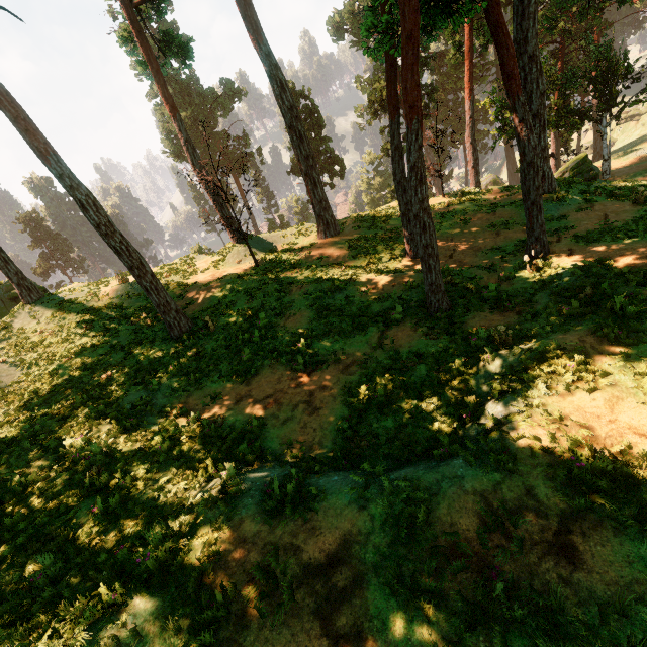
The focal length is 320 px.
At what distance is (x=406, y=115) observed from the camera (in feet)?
28.7

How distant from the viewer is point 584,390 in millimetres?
6398

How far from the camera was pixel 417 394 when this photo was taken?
8.99 m

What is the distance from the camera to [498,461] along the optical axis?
5.54m

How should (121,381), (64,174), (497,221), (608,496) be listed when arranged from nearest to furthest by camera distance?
(608,496) → (64,174) → (121,381) → (497,221)

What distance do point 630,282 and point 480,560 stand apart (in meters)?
8.28

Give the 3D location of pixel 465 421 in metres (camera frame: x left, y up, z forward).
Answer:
(-3.38, -2.32, 7.70)

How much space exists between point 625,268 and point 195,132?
58949 millimetres

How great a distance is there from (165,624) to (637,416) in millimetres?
8448

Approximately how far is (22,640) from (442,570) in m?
6.47

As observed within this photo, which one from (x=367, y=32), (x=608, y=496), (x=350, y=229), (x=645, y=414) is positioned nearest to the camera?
(x=608, y=496)

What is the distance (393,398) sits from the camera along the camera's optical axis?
912cm

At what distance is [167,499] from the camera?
699 centimetres

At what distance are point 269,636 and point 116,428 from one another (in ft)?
25.9

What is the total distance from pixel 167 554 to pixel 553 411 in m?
7.35

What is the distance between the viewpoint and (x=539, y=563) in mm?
4445

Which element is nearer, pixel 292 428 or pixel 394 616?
pixel 394 616

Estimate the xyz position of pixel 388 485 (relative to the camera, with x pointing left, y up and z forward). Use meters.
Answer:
(-1.16, -2.88, 5.74)

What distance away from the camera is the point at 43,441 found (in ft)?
32.0

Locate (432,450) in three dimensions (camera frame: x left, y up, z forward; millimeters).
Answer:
(-2282, -2664, 6793)

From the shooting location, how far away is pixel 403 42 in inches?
312

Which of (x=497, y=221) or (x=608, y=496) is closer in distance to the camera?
(x=608, y=496)

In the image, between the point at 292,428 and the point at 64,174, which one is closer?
the point at 292,428
